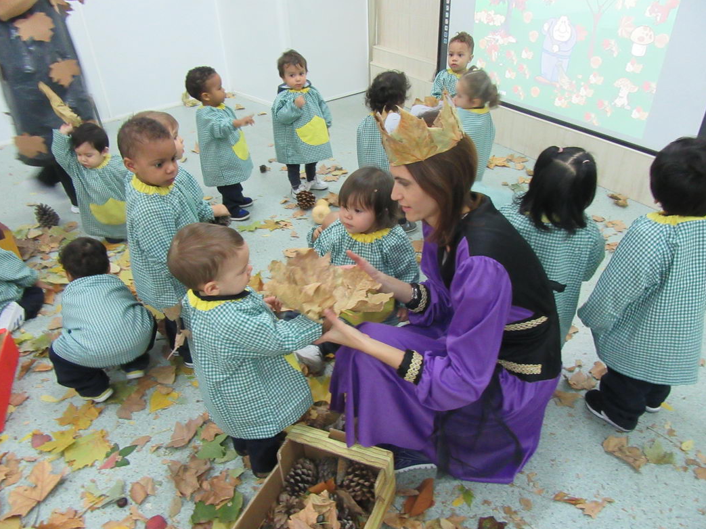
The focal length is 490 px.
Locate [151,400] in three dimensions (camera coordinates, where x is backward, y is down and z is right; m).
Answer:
(-2.63, 0.74, -1.09)

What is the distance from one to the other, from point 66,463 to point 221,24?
6692 millimetres

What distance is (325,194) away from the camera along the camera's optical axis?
470cm

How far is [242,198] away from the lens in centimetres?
440

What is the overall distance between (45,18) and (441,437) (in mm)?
3812

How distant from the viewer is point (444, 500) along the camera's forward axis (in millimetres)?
2086

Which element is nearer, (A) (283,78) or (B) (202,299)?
(B) (202,299)

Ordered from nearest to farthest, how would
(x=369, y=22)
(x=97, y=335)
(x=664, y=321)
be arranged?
(x=664, y=321), (x=97, y=335), (x=369, y=22)

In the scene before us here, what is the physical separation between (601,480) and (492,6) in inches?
182

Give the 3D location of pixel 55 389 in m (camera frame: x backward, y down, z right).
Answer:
(-2.73, 0.70, -1.67)

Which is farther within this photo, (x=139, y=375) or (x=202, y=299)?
(x=139, y=375)

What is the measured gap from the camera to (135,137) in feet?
7.72

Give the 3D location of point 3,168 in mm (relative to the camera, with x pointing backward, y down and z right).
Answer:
(-5427, -1074, -3897)

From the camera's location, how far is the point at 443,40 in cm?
582

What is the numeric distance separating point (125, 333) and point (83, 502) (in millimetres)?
780

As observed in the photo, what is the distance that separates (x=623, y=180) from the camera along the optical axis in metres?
4.31

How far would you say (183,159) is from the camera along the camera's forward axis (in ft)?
17.6

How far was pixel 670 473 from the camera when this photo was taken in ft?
7.09

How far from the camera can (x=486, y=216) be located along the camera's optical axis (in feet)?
5.57

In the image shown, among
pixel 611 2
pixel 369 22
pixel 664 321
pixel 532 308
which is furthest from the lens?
pixel 369 22

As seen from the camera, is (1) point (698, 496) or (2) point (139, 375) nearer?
(1) point (698, 496)

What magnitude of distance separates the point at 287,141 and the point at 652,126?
3.06m

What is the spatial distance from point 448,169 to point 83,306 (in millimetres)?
1952
